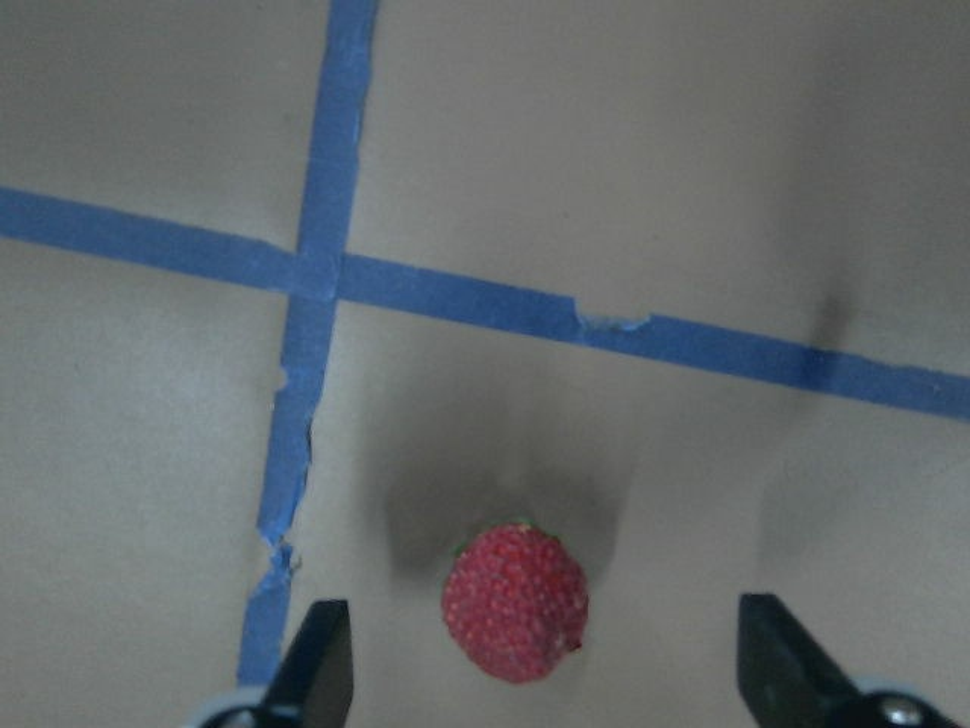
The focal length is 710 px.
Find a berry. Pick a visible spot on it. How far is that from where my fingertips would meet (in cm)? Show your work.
Where the fingertips would meet: pixel (541, 620), depth ≈ 16.0 cm
Berry: pixel (513, 599), depth ≈ 13.7 cm
Ahead = object depth - fingertip depth = 13.7 - 16.0 = -2.3 cm
Right of the fingertips ≈ -0.7 cm
Down from the fingertips ≈ -1.2 cm
Distance = sqrt(ahead^2 + right^2 + down^2) = sqrt((-2.3)^2 + (-0.7)^2 + (-1.2)^2) = 2.7 cm
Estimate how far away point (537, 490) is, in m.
0.159
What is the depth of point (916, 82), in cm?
13.8
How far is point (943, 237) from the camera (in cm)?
14.6
